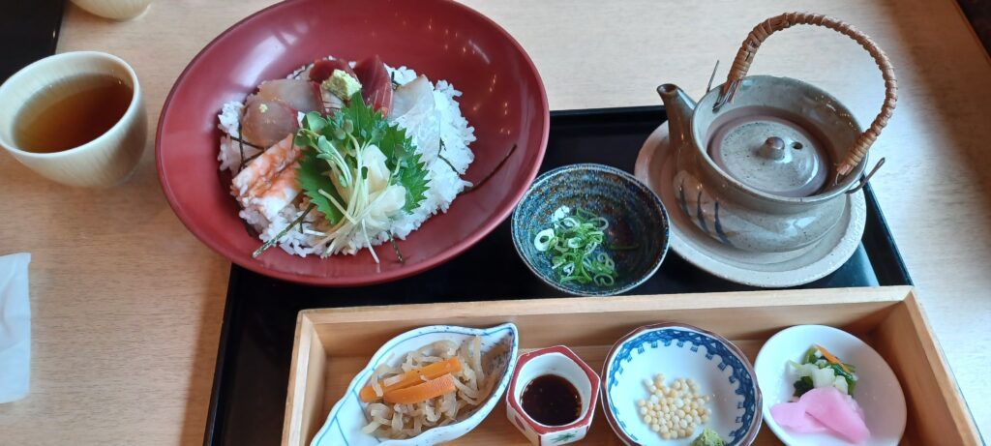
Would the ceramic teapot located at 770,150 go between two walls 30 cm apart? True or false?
True.
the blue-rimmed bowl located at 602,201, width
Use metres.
About 0.092 m across.
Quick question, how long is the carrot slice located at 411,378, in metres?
Around 0.054 m, longest side.
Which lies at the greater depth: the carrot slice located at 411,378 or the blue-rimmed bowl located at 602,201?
Probably the blue-rimmed bowl.
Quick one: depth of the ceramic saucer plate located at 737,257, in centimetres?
Maybe 44.3 cm.
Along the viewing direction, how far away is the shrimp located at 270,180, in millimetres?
It's about 438 mm away.
